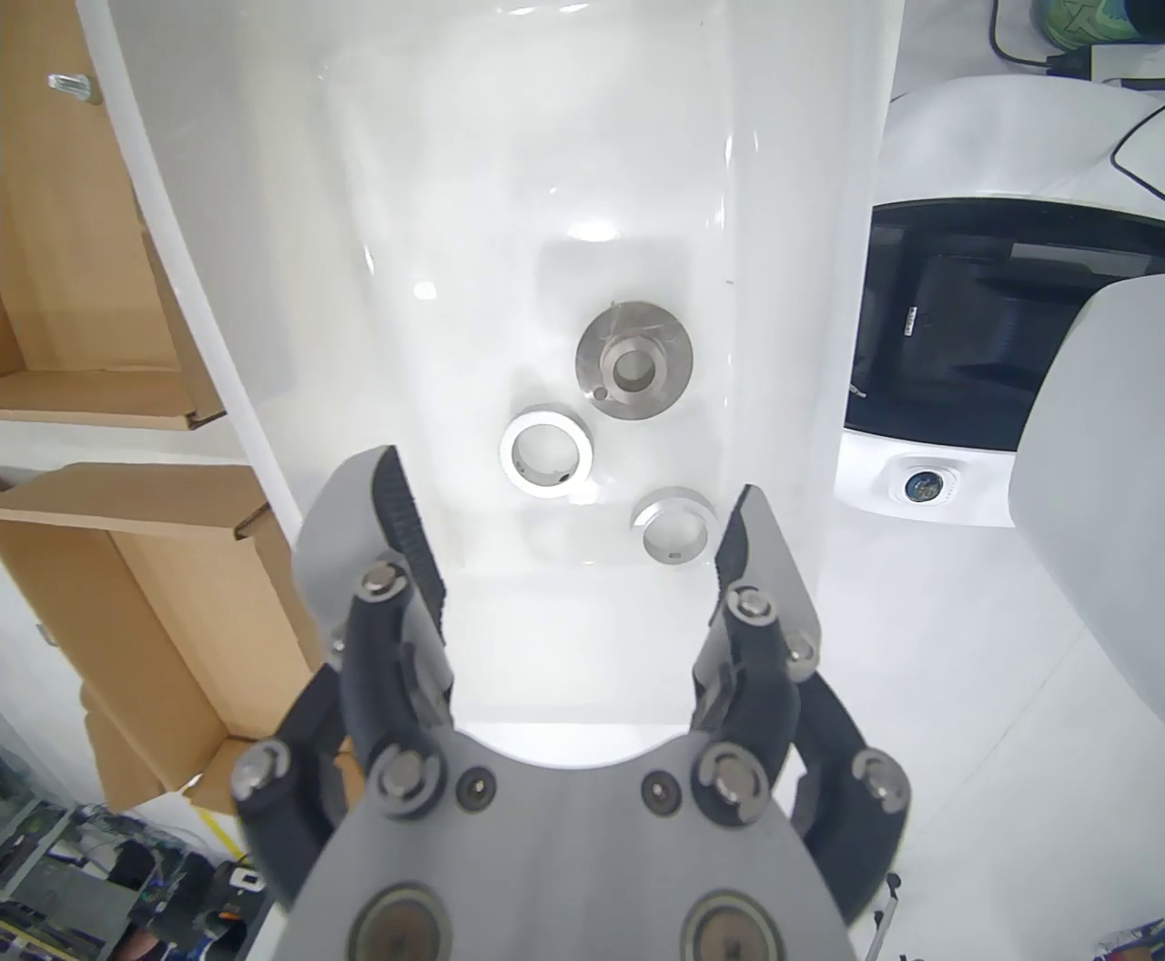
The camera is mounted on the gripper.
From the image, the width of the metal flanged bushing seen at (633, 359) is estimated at 5.6 centimetres.
